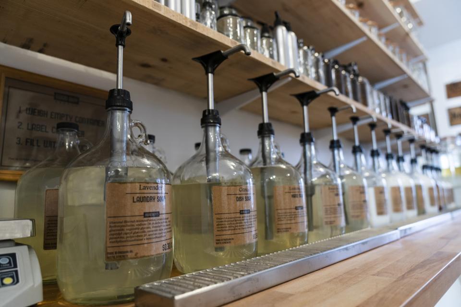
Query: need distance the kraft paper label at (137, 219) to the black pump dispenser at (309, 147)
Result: 610 millimetres
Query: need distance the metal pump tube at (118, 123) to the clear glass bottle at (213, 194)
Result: 206 millimetres
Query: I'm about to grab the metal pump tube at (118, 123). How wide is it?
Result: 34 millimetres
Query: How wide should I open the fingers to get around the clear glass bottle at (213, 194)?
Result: 146 millimetres
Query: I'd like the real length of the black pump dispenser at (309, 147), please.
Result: 351 millimetres
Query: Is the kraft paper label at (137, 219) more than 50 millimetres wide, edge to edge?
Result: yes
